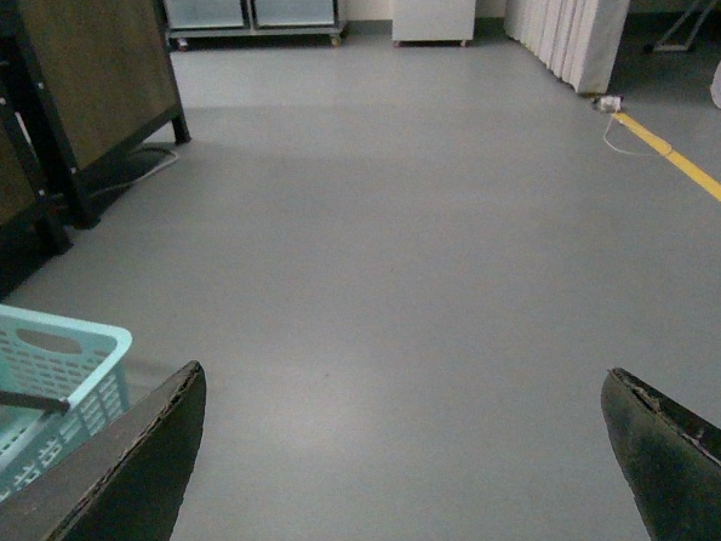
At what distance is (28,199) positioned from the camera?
1105 mm

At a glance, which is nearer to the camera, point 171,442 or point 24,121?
point 171,442

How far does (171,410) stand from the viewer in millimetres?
82

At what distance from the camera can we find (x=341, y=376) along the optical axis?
83.4 cm

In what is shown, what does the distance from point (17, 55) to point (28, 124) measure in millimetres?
152

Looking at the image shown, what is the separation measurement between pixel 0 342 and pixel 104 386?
0.23 meters

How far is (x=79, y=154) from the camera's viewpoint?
4.038ft

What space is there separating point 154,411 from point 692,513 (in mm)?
88

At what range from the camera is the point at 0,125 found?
40.42 inches

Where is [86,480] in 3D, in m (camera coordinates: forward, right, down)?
(0.066, -0.038, 0.029)

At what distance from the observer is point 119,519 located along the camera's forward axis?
70 millimetres

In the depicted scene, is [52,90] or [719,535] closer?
[719,535]

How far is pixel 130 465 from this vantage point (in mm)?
71

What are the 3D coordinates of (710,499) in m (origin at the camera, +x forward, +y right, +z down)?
(0.072, 0.053, 0.035)

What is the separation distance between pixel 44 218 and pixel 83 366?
0.66 meters

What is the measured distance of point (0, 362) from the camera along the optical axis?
0.71m
